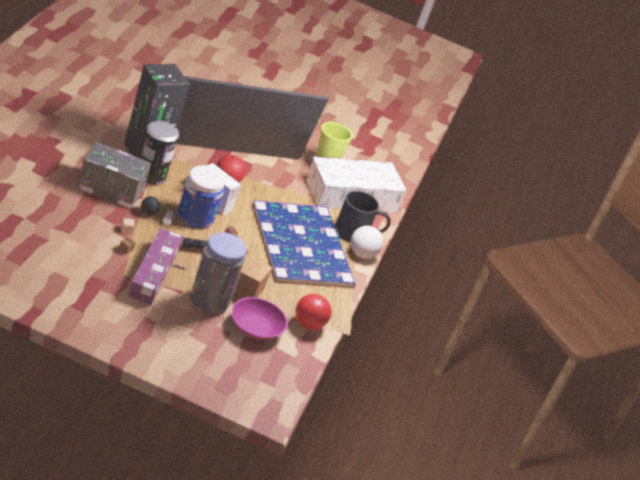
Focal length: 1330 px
Input: Estimate the camera's range to the box located at (352,177). (in metres)
Output: 2.88
Input: For the log: distance between the ball located at (367,242) and the point at (241,309) (metres)?
Output: 0.35
Input: How much farther from the camera is the laptop located at (248,118) than the point at (224,250) (metres)?
Output: 0.43
Input: which one closer to camera, the point at (577,454) or the book located at (303,244)?
Output: book located at (303,244)
Input: Of the point at (439,91) and the ball located at (367,242), which has the smaller depth?
Output: ball located at (367,242)
Input: how far apart the laptop located at (248,118) and the box located at (352,177)
(in metres)
Output: 0.26
